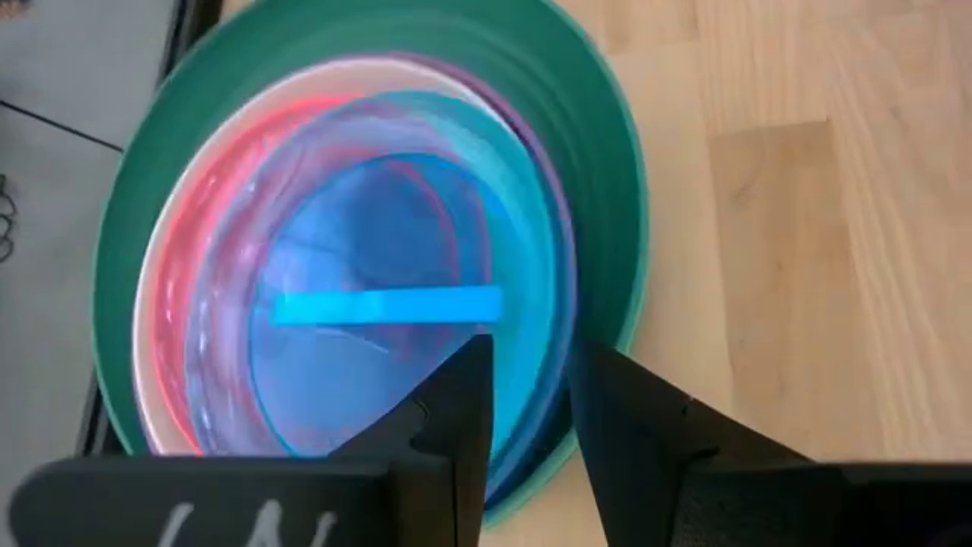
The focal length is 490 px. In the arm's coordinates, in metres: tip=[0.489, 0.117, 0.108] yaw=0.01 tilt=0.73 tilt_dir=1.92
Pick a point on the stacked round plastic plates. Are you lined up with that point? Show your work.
Stacked round plastic plates: pixel (380, 289)
Going straight down, the gripper lands at: (569, 388)
Offset right in the picture ≈ -0.074 m
Offset up in the picture ≈ 0.042 m
Picture right, in the arm's axes = (cos(yaw), sin(yaw)) = (cos(0.01), sin(0.01)) = (1.000, 0.010)
Picture up, in the arm's axes = (-sin(yaw), cos(yaw)) = (-0.010, 1.000)
Move = offset right × picture right + offset up × picture up = -0.074 × (1.000, 0.010) + 0.042 × (-0.010, 1.000) = (-0.074, 0.041) m
New position = tip + move = (0.489, 0.117) + (-0.074, 0.041) = (0.415, 0.158) m
Length of the move = √((-0.074)² + 0.041²) = 0.085 m
Lined up (within 0.02 m)? 0.085 ≥ 0.02, so no
